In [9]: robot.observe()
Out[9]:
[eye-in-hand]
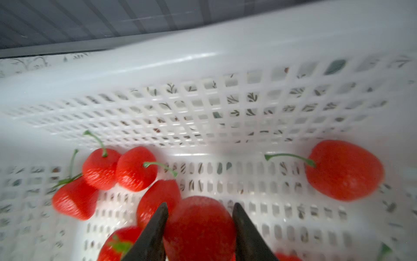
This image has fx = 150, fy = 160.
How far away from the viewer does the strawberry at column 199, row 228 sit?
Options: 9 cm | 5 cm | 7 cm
7 cm
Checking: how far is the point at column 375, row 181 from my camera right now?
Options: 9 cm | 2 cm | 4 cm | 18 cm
9 cm
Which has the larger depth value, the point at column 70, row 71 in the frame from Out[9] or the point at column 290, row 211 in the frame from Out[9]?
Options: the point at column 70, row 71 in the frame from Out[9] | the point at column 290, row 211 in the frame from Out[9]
the point at column 290, row 211 in the frame from Out[9]
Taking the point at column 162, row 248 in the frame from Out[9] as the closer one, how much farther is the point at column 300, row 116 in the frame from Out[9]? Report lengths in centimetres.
3 cm
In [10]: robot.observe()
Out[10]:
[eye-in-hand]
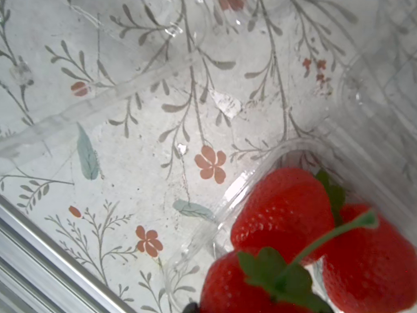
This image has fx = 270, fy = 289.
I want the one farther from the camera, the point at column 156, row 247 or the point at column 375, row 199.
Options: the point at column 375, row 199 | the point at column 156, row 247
the point at column 156, row 247
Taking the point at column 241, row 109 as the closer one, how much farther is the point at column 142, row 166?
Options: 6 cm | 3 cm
3 cm
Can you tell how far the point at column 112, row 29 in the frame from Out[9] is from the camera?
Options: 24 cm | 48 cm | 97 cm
24 cm
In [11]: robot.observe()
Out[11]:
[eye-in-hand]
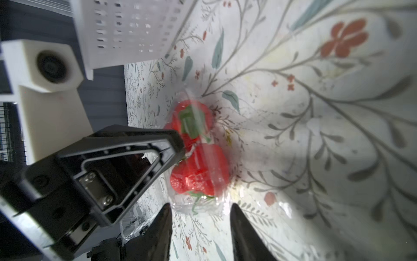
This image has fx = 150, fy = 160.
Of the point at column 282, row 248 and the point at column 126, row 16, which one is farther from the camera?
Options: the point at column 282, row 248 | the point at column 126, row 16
the point at column 126, row 16
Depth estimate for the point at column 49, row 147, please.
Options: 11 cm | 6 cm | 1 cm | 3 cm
11 cm
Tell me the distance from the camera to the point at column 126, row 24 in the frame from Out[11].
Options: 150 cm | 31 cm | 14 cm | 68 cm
14 cm
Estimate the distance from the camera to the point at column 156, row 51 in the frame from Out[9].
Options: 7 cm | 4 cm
7 cm
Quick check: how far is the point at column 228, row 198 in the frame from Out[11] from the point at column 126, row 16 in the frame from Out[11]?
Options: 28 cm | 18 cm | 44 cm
18 cm
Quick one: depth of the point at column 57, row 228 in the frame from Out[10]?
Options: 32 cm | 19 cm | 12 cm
19 cm
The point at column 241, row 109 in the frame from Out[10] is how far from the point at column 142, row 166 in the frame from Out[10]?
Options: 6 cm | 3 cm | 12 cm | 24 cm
6 cm
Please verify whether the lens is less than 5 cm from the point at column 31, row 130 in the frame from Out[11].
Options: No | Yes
No
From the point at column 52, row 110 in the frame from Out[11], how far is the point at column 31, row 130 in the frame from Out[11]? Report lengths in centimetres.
2 cm
